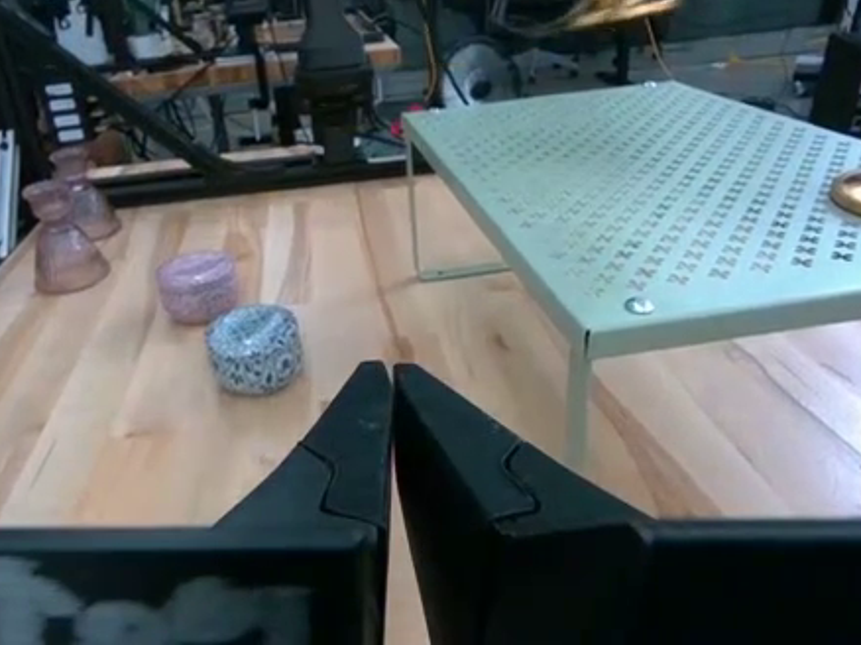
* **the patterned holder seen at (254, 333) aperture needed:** 0.057 metres
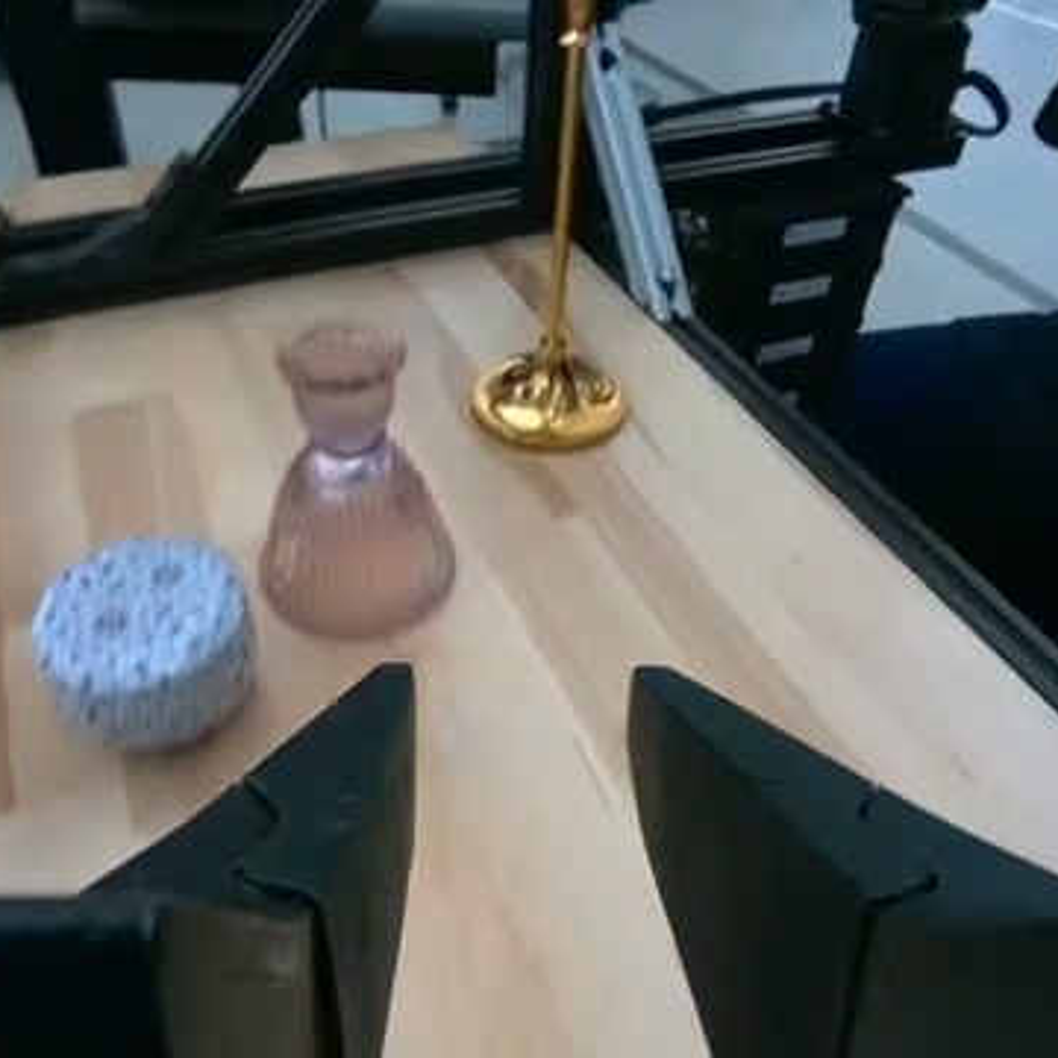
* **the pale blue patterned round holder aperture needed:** 0.059 metres
